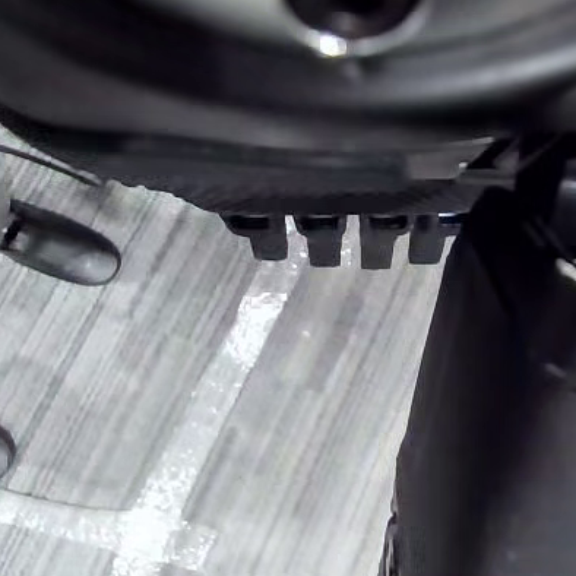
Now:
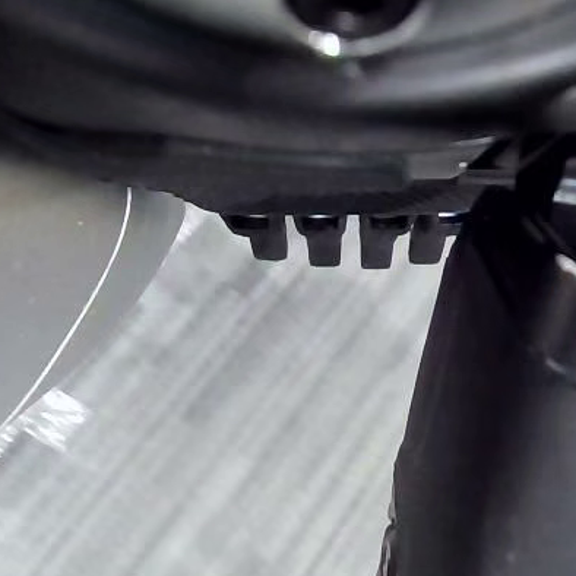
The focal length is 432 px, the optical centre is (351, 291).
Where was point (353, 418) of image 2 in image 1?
hidden
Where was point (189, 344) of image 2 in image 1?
[279, 448]
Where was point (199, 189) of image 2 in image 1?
on the gripper
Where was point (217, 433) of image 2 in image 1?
[317, 515]
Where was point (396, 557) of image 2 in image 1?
on the gripper
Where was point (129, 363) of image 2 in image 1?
[234, 476]
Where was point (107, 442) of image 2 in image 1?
[231, 544]
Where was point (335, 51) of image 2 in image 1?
moved
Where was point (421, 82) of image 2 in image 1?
moved
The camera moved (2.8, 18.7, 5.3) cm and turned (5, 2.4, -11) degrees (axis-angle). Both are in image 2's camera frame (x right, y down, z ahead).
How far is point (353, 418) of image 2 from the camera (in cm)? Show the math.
Match in image 1: hidden, so can't triangulate
Estimated depth ≈ 64.4 cm
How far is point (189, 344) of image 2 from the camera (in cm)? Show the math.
Match in image 1: (279, 448)
Lens distortion: small
Corrected for the turn = (279, 448) rotated by (-5, -2.4, 11) degrees = (224, 474)
Shift in y = 474 - 344 = 130 px
Pixels from centre = 474 - 291 = 183 px
Depth = (focal length * move down - pixels from centre * move ahead) / shift = (432 * 18.7 - 183 * 5.3) / 130 = (8078.4 - 969.9) / 130 = 7108.5 / 130 = 54.7 cm
